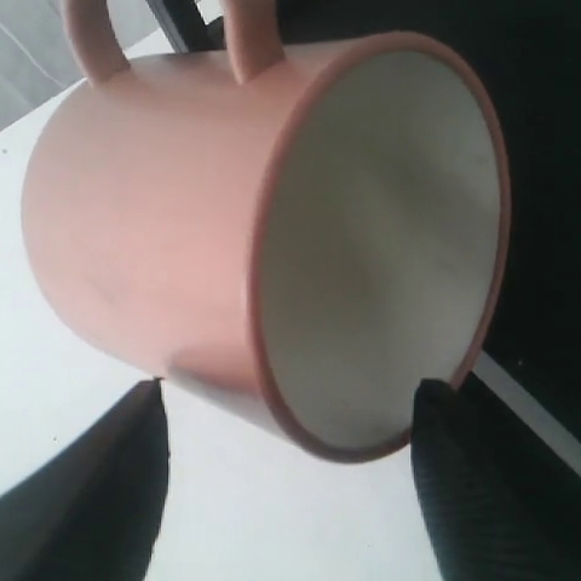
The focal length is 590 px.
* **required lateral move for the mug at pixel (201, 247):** left
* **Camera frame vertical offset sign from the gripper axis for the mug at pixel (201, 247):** up
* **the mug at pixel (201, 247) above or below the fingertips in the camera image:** above
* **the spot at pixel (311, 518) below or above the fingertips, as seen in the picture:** below
